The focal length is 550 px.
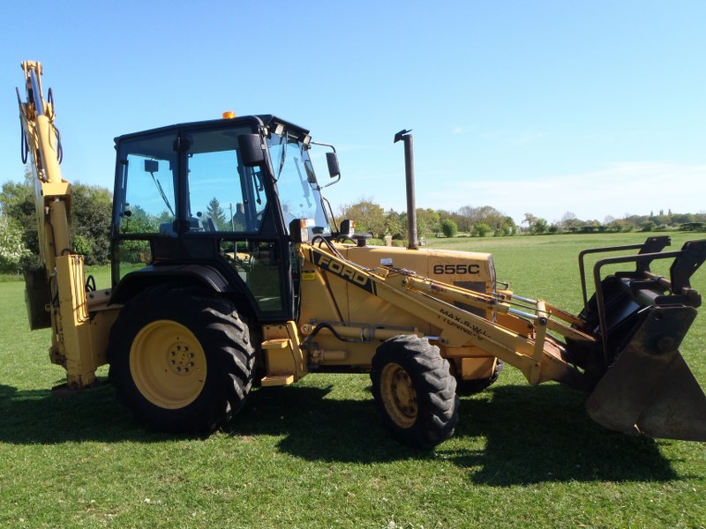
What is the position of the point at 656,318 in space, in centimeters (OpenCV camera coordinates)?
(228, 41, 416)

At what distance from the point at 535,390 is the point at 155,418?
414cm

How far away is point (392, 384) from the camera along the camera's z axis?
195 inches

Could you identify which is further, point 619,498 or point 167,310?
point 167,310

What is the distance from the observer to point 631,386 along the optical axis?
4254 millimetres

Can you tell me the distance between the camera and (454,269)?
5547mm

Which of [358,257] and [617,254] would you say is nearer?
[358,257]

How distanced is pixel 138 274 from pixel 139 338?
0.64m

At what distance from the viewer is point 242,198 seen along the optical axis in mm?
5445

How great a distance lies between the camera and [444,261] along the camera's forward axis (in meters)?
5.57

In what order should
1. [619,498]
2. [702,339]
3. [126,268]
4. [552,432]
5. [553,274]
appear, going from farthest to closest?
1. [553,274]
2. [702,339]
3. [126,268]
4. [552,432]
5. [619,498]

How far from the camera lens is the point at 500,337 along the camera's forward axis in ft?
16.4

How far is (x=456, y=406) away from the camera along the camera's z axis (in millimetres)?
4672

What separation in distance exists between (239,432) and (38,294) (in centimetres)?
319

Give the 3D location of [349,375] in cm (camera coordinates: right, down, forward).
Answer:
(-4, 147, 736)

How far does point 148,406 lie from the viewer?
17.8 feet

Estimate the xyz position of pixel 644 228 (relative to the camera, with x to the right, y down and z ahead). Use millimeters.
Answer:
(35322, -4328, 66938)

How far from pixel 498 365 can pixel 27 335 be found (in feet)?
36.3

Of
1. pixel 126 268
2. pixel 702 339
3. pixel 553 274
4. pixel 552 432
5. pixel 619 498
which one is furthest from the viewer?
pixel 553 274

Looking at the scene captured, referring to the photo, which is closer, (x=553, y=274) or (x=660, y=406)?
(x=660, y=406)

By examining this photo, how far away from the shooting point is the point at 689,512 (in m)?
3.60

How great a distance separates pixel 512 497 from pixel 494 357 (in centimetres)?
183

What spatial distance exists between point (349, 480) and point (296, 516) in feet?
1.88
